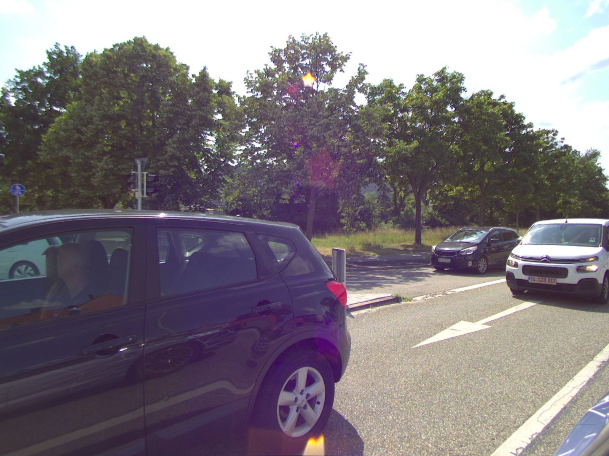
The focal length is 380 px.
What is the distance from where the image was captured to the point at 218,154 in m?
23.3

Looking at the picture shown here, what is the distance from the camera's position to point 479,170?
30076 mm

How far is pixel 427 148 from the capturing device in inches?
834

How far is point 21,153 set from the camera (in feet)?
98.2

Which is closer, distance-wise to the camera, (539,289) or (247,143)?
(539,289)

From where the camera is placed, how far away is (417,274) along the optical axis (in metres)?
12.4

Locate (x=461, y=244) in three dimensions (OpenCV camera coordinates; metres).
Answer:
(5.38, 0.56, 13.11)

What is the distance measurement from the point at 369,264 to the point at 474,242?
12.4 feet

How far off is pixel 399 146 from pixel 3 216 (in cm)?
1893

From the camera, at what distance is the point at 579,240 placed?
30.4 feet

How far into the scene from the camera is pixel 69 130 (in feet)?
63.5

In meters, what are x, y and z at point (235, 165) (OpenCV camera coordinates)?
(-3.51, -3.05, 19.11)

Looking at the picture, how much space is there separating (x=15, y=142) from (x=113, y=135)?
14938mm

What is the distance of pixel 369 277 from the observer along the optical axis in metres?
11.7

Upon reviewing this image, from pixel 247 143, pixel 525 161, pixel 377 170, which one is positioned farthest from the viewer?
pixel 525 161

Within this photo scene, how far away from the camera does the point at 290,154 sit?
62.4ft

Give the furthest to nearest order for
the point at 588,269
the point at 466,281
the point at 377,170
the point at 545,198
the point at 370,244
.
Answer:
1. the point at 545,198
2. the point at 370,244
3. the point at 377,170
4. the point at 466,281
5. the point at 588,269

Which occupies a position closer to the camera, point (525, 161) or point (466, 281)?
point (466, 281)

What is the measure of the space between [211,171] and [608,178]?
87.4 m

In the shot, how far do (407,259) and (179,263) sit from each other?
14499 mm

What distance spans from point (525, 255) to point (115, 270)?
8.19 m

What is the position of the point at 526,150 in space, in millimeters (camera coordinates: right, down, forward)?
(17296, -5831, 29796)
